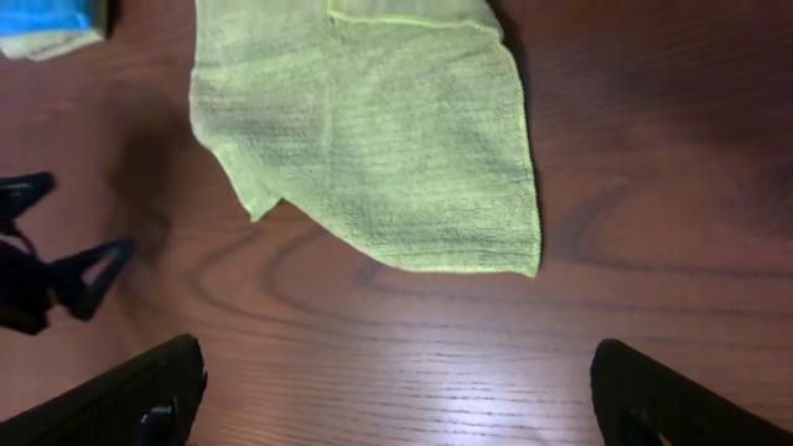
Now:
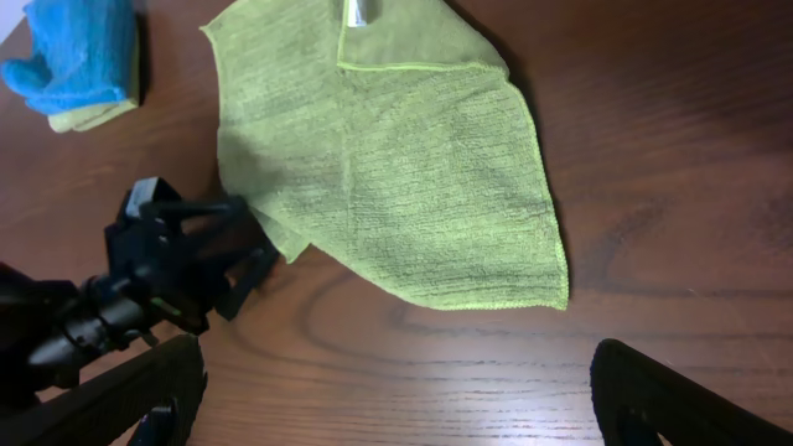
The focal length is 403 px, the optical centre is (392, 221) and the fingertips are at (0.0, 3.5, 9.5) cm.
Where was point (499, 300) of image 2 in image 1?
[471, 264]
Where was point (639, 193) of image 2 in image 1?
[619, 168]
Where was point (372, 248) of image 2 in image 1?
[347, 205]
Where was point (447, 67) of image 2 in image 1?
[441, 24]
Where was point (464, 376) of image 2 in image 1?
[427, 338]
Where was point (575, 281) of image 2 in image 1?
[547, 250]
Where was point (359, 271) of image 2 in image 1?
[332, 228]
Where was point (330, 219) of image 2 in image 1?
[306, 173]
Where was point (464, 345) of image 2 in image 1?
[430, 307]
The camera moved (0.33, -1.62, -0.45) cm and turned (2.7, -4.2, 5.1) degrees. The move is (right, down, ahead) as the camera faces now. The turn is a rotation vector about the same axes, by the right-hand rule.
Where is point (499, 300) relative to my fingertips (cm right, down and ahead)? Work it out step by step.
Match in image 1: (471, 264)
Lens distortion: small
With the camera's turn undone = (471, 264) rotated by (-2.7, 4.2, -5.1) degrees = (507, 276)
Parallax in y = 276 - 300 = -24 px
Pixels from centre = 276 - 221 = 55 px
Depth = (focal length × move down - pixels from centre × move ahead) / parallax = (403 × (-1.62) - 55 × (-0.45)) / (-24) = (-652.86 - (-24.75)) / (-24) = -628.11 / (-24) = 26.2 cm
Right of the camera = (x - centre x) × depth / focal length = (499 - 392) × 26.2 / 403 = 7.0 cm
Down from the camera = (y - centre y) × depth / focal length = (300 - 221) × 26.2 / 403 = 5.1 cm
Offset = (right, down, depth) - fingertips = (7.0, 5.1, 26.2) - (0.0, 3.5, 9.5) = (7.0, 1.6, 16.7) cm
Would the fingertips close on that exact spot? no
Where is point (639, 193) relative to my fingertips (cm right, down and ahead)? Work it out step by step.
Match in image 1: (619, 168)
Lens distortion: small
With the camera's turn undone = (619, 168) rotated by (-2.7, 4.2, -5.1) degrees = (653, 163)
Parallax in y = 163 - 193 = -30 px
Pixels from centre = 163 - 221 = -58 px
Depth = (focal length × move down - pixels from centre × move ahead) / parallax = (403 × (-1.62) - (-58) × (-0.45)) / (-30) = (-652.86 - 26.1) / (-30) = -678.96 / (-30) = 22.6 cm
Right of the camera ≈ 14.0 cm
Down from the camera ≈ -1.5 cm
Offset = (right, down, depth) - fingertips = (14.0, -1.5, 22.6) - (0.0, 3.5, 9.5) = (14.0, -5.0, 13.1) cm
Would the fingertips close on that exact spot? no
